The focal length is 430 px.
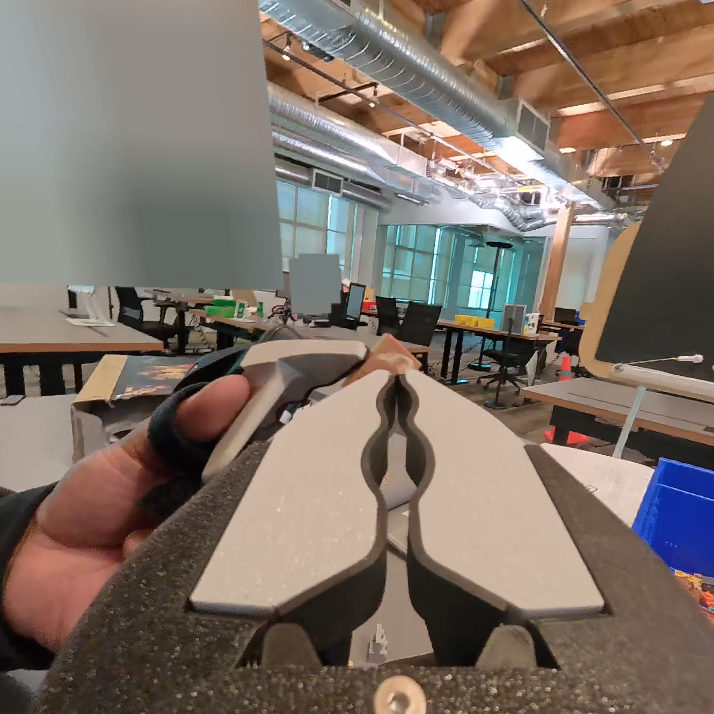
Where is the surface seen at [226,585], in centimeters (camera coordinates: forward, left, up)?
(6.5, 1.9, -3.6)

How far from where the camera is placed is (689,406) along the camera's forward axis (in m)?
1.832

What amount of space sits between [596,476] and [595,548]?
0.514 metres

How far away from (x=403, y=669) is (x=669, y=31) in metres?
5.322

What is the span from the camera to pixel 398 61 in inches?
132.16

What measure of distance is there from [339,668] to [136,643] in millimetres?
29

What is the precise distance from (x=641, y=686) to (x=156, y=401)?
60.1 cm

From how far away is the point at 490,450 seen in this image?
0.293 feet

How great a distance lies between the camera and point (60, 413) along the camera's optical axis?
676 millimetres

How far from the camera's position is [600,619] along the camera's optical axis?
0.182ft

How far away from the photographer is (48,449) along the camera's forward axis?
544mm

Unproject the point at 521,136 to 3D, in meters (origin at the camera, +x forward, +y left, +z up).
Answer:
(4.264, -1.611, 2.052)

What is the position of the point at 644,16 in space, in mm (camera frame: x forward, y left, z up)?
(3618, -2358, 2694)

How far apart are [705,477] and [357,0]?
3.459 metres

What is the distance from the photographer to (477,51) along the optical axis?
151.91 inches

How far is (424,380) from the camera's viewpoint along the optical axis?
0.389 feet

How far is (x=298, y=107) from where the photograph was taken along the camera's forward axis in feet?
17.187

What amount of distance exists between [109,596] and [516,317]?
459.0 centimetres
